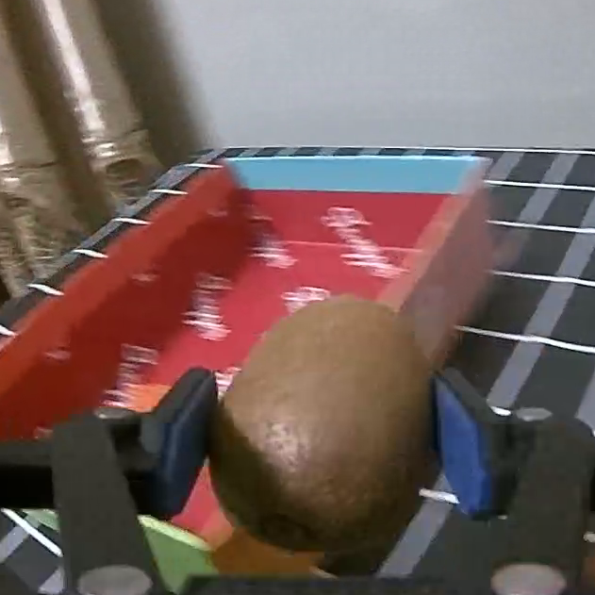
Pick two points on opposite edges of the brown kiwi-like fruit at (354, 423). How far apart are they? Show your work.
Actual size ≈ 3.9 cm
Endpoints: (212, 431), (432, 419)
Size in pixels = √((432 - 212)² + (431 - 419)²) = 220 px
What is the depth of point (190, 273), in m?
0.404
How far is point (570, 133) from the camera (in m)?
0.493
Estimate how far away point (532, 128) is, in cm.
50.9
